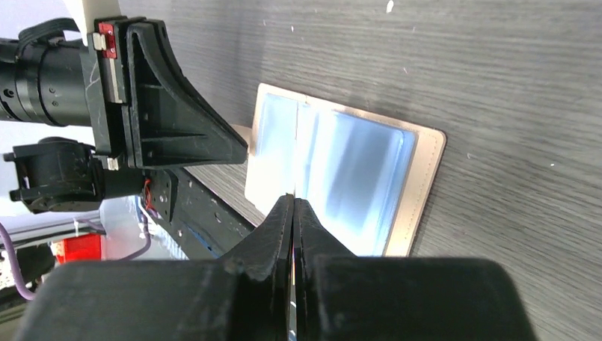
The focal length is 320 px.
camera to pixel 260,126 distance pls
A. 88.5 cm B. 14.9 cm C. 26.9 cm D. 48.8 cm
C.

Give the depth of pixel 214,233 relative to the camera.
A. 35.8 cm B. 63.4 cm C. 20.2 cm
A.

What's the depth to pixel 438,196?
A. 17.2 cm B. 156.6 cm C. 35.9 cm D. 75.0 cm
A.

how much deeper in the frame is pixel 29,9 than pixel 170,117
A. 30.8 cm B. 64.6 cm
A.

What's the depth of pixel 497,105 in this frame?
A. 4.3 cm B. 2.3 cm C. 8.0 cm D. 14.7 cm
D.

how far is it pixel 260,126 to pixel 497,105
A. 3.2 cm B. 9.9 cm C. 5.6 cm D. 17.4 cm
D.

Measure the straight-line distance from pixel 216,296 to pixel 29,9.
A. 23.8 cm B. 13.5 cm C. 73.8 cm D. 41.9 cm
C.

